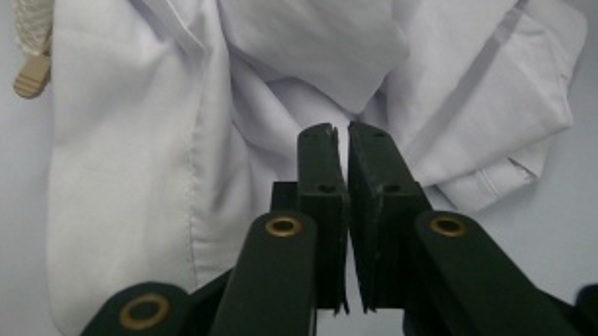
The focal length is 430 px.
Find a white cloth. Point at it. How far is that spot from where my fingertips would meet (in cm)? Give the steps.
Where the fingertips would meet: pixel (333, 163), depth ~ 11.4 cm
White cloth: pixel (260, 20), depth ~ 9.8 cm
Ahead = object depth - fingertip depth = 9.8 - 11.4 = -1.6 cm
Right of the fingertips ~ -1.8 cm
Down from the fingertips ~ -3.4 cm
Distance = sqrt(ahead**2 + right**2 + down**2) = sqrt((-1.6)**2 + (-1.8)**2 + (-3.4)**2) = 4.2 cm
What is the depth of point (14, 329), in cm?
14.6
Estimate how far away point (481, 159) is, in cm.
15.2
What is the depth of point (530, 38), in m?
0.143
